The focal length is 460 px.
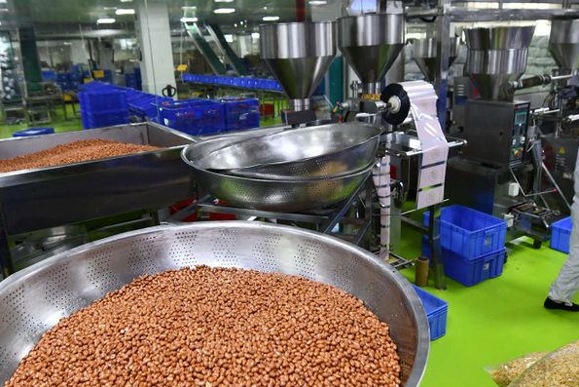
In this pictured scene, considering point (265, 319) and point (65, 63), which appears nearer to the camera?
point (265, 319)

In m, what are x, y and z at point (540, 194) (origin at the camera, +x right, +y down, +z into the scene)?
(1.99, 0.01, 3.78)

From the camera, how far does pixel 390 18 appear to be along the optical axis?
2.55 m

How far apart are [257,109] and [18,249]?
2291 millimetres

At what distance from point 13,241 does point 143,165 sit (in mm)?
884

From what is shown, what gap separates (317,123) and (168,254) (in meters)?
1.82

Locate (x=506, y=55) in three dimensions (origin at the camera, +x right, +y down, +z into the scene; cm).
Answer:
(153, -98, 332)

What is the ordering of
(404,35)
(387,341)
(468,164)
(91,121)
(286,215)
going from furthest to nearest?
(91,121)
(468,164)
(404,35)
(286,215)
(387,341)

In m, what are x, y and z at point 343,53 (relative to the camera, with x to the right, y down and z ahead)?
(0.32, -0.84, 2.78)

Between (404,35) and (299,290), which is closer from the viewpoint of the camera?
(299,290)

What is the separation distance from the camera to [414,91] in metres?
2.64

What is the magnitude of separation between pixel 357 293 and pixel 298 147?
1.41 meters

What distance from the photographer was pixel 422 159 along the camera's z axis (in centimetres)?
260

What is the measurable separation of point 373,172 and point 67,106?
3475mm

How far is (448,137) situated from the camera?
11.3 ft

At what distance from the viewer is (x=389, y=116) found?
8.83ft

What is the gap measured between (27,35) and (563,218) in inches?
179

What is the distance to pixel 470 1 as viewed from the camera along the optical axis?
3.75 m

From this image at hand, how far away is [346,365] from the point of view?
2.89 ft

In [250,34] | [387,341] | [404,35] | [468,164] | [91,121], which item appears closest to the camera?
[387,341]

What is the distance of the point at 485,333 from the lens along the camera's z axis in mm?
2627

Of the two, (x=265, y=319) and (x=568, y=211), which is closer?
(x=265, y=319)

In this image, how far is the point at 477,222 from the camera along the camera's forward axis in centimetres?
333
